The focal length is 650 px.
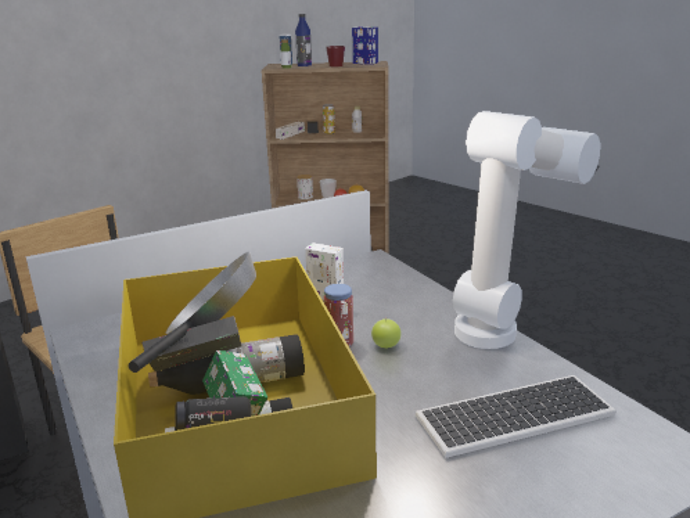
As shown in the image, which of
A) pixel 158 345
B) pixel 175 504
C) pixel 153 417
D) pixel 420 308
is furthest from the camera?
pixel 420 308

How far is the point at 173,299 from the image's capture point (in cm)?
152.3

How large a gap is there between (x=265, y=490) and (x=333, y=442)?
0.135m

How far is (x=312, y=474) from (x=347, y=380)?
199 millimetres

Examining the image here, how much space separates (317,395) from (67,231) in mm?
1494

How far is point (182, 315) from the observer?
56.34 inches

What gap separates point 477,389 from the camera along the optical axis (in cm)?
133.8

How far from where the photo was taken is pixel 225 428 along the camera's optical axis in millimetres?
986

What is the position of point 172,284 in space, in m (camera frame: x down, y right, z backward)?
(0.059, -0.398, -1.508)

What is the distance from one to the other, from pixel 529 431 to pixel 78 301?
118.1 centimetres

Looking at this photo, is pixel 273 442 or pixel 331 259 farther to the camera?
pixel 331 259

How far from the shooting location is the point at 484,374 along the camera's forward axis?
1.389 metres

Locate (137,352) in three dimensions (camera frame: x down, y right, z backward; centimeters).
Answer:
(21.6, -47.7, -150.4)

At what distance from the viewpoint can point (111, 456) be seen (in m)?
1.177

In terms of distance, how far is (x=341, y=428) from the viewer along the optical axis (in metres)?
1.047

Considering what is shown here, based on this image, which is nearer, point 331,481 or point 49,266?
point 331,481

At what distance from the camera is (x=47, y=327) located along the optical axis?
1700 millimetres

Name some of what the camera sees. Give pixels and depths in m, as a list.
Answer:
- jar (211, 412): 1.048 m
- pan (208, 310): 1.256 m
- box (197, 344): 1.232 m
- keyboard (511, 414): 1.231 m
